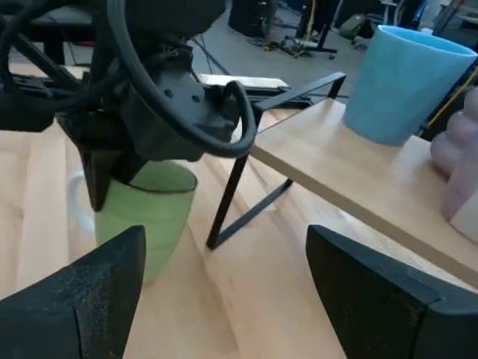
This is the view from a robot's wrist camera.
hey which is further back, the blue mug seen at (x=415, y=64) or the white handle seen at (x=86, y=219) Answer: The white handle is the farther one.
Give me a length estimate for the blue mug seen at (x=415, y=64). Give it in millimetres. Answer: Somewhere around 118 millimetres.
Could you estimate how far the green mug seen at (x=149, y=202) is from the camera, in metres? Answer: Close to 0.254 metres.
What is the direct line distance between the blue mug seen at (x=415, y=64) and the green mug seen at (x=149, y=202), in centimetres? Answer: About 26.2 centimetres apart.
